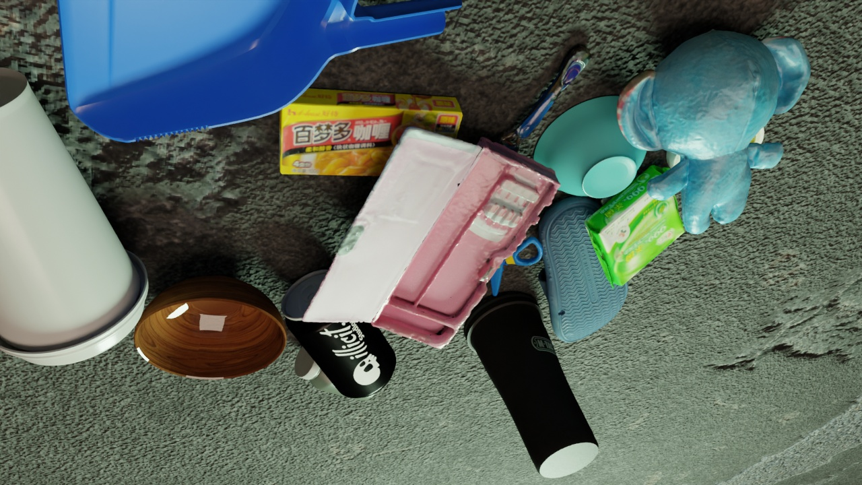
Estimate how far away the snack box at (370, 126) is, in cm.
53.8
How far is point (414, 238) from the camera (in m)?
0.572
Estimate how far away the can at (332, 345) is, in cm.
69.5
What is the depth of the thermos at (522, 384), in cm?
74.5
